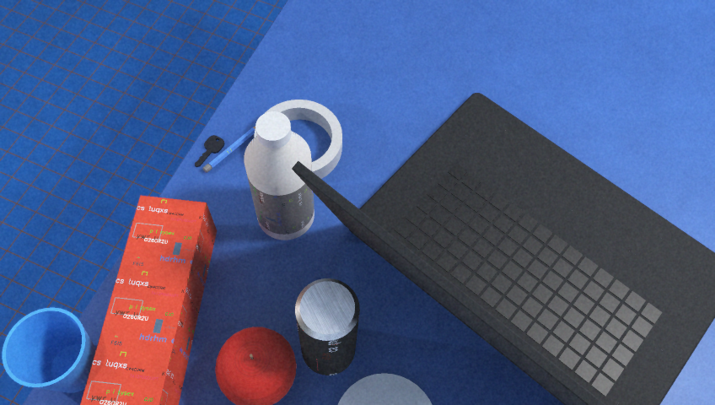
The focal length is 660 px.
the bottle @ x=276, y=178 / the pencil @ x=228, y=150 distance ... 173 mm
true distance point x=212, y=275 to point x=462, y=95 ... 365 mm
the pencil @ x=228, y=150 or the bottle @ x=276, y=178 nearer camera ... the bottle
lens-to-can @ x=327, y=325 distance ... 532 mm
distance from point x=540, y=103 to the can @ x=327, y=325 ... 427 mm
